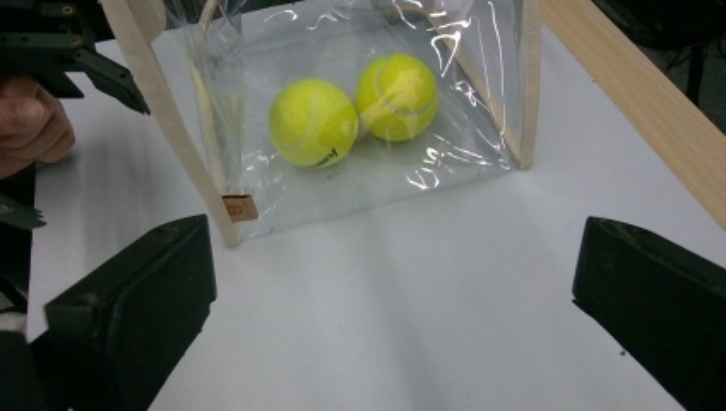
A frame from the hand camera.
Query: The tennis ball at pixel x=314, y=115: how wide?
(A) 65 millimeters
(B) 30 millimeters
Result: (A) 65 millimeters
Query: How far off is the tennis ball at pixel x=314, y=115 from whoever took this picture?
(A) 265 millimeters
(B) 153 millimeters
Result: (A) 265 millimeters
